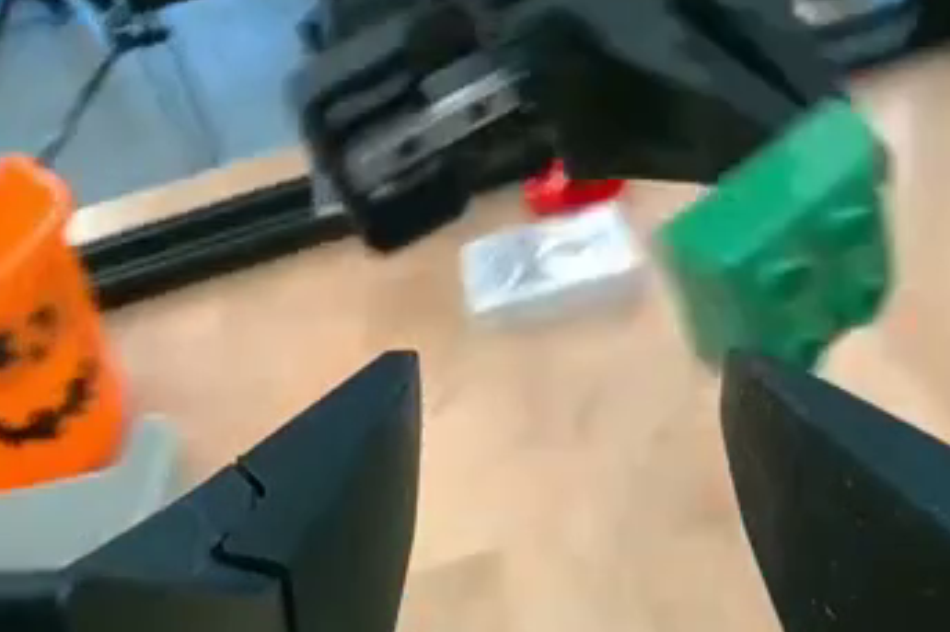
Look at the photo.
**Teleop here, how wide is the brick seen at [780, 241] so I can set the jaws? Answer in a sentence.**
I'd estimate 4.5 centimetres.

